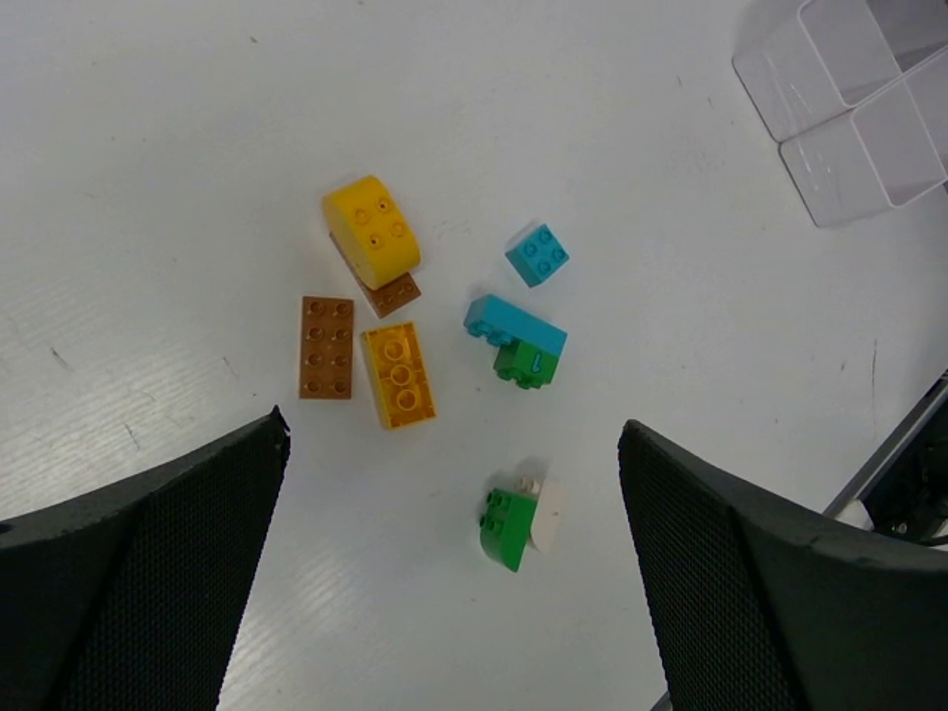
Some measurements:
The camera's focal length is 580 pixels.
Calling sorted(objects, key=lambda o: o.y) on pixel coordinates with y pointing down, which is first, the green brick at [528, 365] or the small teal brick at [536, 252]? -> the small teal brick
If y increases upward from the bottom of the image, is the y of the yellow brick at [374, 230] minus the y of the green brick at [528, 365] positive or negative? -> positive
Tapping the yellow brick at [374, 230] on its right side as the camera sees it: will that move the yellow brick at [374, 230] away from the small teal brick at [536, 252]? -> yes
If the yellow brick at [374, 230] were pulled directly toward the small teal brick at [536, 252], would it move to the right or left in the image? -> right
